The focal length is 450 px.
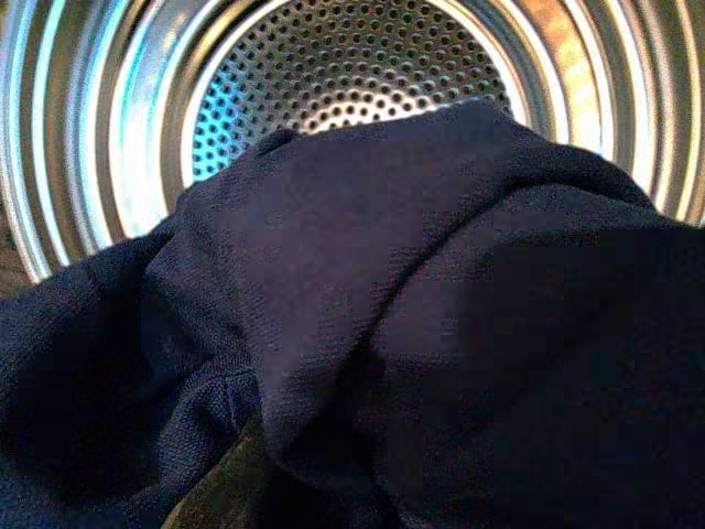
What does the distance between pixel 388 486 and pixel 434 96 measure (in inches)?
15.24

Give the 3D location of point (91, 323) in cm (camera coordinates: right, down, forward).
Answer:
(-5.0, 1.2, 8.4)

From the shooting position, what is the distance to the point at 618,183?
73 millimetres

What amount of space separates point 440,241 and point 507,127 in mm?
27

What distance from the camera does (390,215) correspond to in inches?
2.41

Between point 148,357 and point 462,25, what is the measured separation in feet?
1.243

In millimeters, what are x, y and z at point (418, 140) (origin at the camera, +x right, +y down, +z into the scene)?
(10, -19, 70)

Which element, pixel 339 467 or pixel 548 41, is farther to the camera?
pixel 548 41

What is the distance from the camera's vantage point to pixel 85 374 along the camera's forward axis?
86 mm

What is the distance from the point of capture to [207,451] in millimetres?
85

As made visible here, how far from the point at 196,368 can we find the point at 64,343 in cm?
2.6

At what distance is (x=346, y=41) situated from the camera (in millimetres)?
395

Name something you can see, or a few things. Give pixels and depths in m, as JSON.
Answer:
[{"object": "dark navy garment", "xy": [442, 310], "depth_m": 0.059}, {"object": "steel drum", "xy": [362, 66], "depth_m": 0.399}]

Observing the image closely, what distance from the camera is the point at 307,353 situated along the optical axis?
6.0cm

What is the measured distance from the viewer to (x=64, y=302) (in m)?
0.080

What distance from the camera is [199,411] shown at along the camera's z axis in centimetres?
8.8

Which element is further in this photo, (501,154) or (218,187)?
(218,187)
